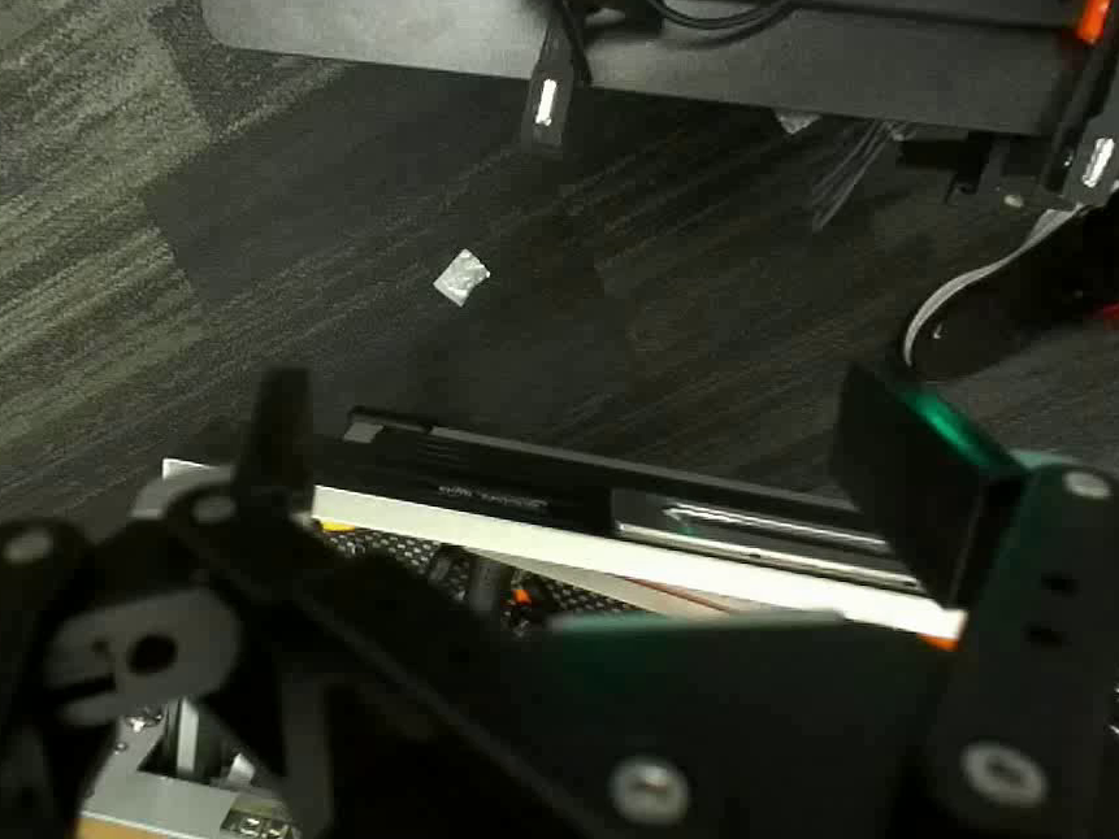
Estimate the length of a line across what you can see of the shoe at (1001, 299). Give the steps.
Actual size ≈ 10.6 cm
Opposite edges: (979, 268), (1029, 340)
Size in pixels = sqrt((1029 - 979)^2 + (340 - 268)^2) = 88 px
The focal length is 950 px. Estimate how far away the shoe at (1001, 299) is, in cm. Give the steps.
Depth = focal length * actual size / size in pixels = 950 * 10.6 / 88 = 114.4 cm
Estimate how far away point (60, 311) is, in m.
1.365
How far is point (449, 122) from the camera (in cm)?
123.5
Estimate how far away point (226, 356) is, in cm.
133.8
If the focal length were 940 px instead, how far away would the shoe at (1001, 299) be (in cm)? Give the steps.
Depth = focal length * actual size / size in pixels = 940 * 10.6 / 88 = 113.2 cm
